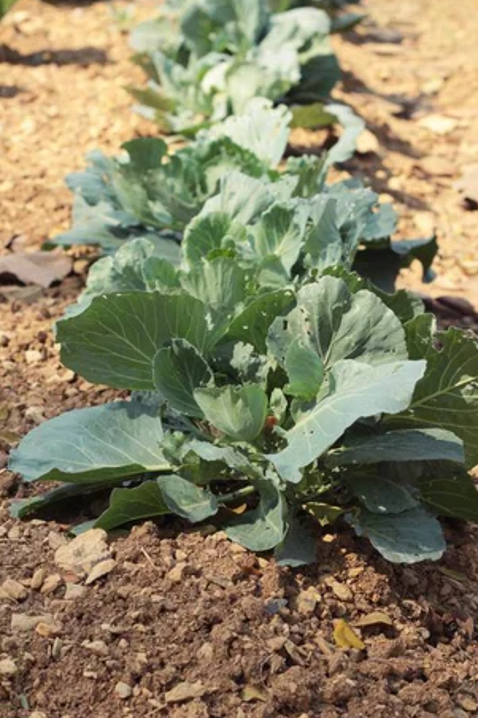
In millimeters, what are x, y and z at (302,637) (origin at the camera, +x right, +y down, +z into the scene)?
(118, 517, 2350)

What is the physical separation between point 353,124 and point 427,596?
6.68 ft

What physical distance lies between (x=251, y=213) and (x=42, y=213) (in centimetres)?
148

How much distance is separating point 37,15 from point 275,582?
4748mm

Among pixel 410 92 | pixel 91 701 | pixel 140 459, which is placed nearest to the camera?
pixel 91 701

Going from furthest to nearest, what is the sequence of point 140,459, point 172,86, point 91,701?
point 172,86 > point 140,459 > point 91,701

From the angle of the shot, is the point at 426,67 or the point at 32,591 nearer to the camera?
the point at 32,591

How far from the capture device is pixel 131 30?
20.4ft

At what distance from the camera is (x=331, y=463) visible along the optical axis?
2.52 metres

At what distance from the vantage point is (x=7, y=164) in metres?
4.81

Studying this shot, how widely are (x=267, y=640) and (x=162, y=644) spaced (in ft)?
0.62

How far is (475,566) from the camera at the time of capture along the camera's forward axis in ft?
8.93

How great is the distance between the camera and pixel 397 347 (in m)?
2.49

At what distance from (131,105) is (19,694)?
3.56 m

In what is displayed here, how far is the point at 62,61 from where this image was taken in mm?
5875

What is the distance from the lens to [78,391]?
3.22 meters

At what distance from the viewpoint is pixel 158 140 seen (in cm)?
367

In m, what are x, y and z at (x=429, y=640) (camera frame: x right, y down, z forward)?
(0.37, 0.55, 2.47)

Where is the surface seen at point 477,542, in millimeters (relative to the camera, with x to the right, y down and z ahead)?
(534, 411, 2827)

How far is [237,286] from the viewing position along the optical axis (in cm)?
274

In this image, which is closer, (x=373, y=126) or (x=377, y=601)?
(x=377, y=601)

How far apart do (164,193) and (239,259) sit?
79cm

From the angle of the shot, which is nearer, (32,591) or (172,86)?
(32,591)
